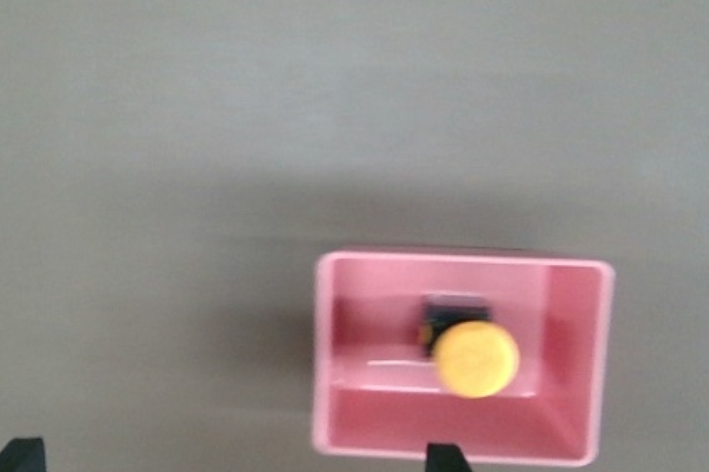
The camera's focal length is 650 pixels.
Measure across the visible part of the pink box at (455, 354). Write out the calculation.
True size ~ 14.8 cm
Edge pixels: (316, 347), (604, 362)
Size in pixels = sqrt((604 - 316)**2 + (362 - 347)**2) = 288 px
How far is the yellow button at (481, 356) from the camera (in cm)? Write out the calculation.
True size ~ 4.1 cm
Edge pixels: (437, 372), (516, 345)
Size in pixels = sqrt((516 - 437)**2 + (372 - 345)**2) = 83 px
Depth = focal length * true size / size in pixels = 650 * 4.1 / 83 = 32.1 cm
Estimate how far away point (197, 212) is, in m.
0.40
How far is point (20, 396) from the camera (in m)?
0.43
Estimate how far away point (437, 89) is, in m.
0.38
